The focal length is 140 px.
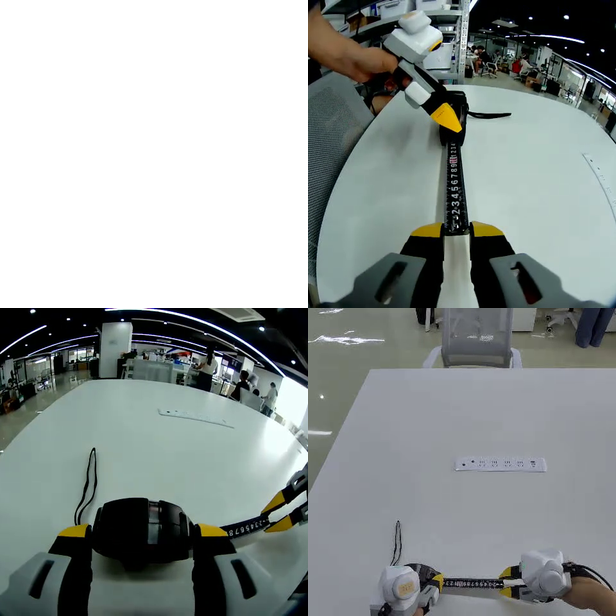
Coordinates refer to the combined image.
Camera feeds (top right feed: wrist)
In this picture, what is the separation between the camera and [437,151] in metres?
0.233

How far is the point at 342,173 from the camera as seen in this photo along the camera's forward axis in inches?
6.90

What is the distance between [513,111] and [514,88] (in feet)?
11.901

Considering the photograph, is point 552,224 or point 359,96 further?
point 359,96

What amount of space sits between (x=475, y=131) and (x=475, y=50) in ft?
15.317

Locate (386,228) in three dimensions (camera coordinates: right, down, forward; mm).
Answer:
(-92, 91, 130)

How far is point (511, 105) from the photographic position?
1.377 feet

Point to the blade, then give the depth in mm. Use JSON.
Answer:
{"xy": [454, 186], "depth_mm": 147}

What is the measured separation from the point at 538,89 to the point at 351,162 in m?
4.795

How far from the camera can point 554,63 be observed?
137.20 inches

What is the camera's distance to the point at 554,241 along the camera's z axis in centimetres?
12.5

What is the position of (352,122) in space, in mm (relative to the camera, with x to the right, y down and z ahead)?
(-270, -80, 250)

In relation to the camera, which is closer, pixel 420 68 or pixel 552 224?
pixel 552 224

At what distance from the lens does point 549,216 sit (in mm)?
153

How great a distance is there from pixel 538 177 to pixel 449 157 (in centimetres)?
15.5

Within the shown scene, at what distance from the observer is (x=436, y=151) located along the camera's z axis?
23.2 cm

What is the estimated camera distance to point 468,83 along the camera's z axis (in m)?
3.162

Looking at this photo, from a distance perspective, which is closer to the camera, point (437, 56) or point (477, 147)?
point (477, 147)
